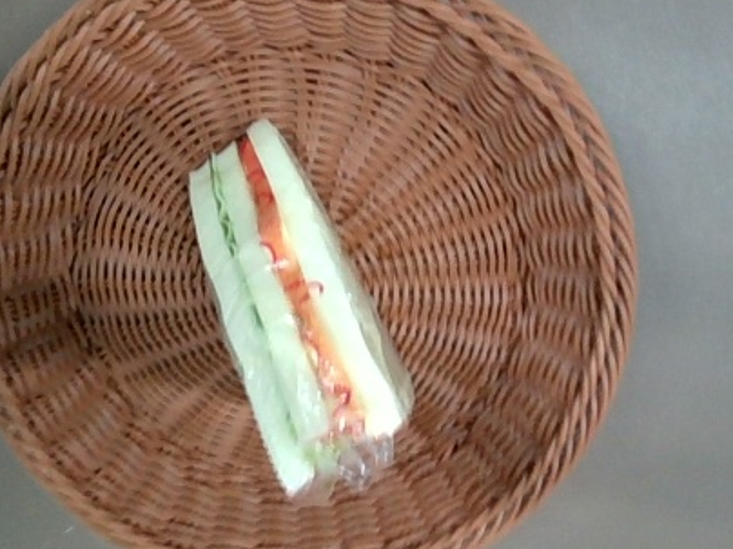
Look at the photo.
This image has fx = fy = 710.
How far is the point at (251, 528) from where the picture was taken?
35 centimeters
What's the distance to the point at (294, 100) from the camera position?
32 centimeters
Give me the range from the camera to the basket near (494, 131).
32 centimeters
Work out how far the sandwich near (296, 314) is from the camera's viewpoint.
26 centimeters
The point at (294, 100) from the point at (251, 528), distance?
21 centimeters
